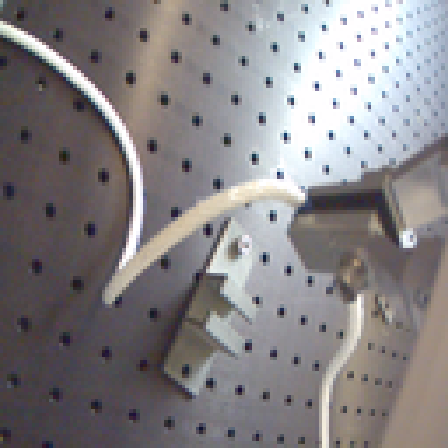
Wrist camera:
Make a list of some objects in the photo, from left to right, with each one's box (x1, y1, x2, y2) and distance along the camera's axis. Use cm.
1. white cable: [0, 21, 144, 270], 19.0 cm
2. gray metal bracket: [164, 220, 256, 396], 21.0 cm

